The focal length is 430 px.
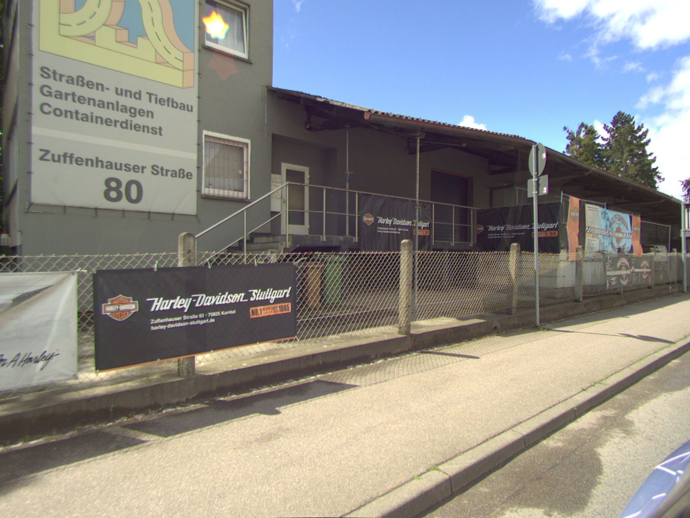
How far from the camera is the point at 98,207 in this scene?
7.95 m

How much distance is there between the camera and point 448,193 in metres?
16.0

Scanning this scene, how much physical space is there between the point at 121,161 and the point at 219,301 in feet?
18.7

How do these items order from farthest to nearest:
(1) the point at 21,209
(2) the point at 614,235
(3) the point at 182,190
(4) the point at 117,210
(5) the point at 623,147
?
1. (5) the point at 623,147
2. (2) the point at 614,235
3. (3) the point at 182,190
4. (4) the point at 117,210
5. (1) the point at 21,209

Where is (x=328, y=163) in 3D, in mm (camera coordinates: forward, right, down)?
(12296, -487, -2632)

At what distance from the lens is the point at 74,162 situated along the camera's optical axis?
7667mm

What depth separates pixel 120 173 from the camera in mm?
8204

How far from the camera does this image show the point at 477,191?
16.7m

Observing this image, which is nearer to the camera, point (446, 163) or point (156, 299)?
point (156, 299)

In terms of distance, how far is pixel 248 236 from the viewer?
10.1m

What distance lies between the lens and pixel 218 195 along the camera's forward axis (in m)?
9.54

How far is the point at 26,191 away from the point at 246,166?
4448 millimetres

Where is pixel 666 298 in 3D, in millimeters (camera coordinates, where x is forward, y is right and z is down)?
(13238, 9578, 1146)

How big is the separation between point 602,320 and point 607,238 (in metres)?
6.32

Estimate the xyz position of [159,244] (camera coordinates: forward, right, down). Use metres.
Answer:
(8.71, -3.84, -0.28)

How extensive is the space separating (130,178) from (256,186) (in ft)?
9.38

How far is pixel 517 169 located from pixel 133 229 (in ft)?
52.7

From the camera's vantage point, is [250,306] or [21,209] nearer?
[250,306]

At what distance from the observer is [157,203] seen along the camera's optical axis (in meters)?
8.67

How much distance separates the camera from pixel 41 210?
24.0 ft

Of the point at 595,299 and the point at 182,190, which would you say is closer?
the point at 182,190

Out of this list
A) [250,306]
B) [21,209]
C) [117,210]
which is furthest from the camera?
[117,210]

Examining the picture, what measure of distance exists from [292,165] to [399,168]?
12.7ft
